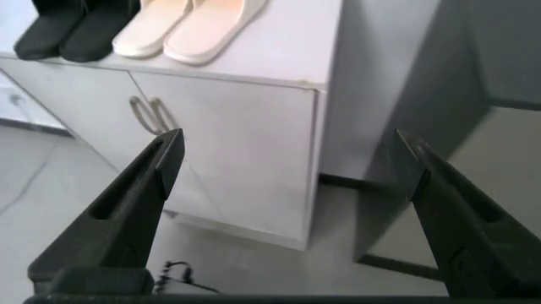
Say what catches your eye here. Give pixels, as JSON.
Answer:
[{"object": "handles", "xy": [145, 114]}]

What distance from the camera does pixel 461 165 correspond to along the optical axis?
367 millimetres

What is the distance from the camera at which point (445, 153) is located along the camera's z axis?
367 mm

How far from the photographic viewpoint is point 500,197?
410 millimetres

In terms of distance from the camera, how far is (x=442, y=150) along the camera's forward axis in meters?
0.378
